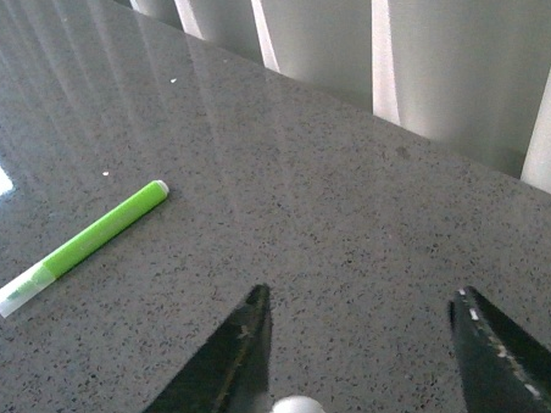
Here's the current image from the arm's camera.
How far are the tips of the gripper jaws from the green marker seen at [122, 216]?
approx 285 millimeters
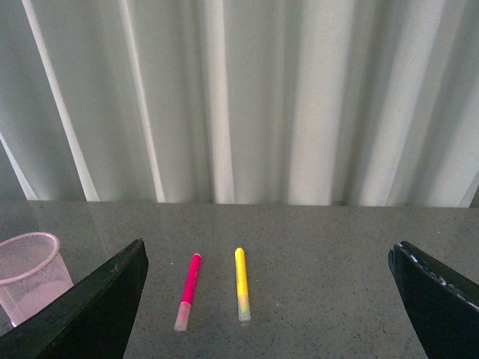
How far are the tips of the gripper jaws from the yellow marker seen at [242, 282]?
approx 368 millimeters
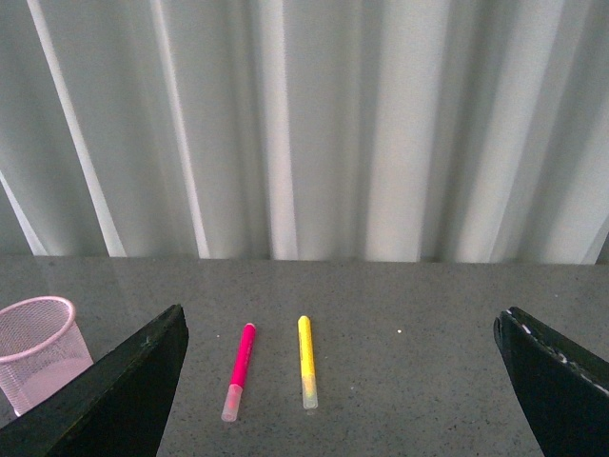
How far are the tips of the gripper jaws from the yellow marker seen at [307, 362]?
approx 367 millimeters
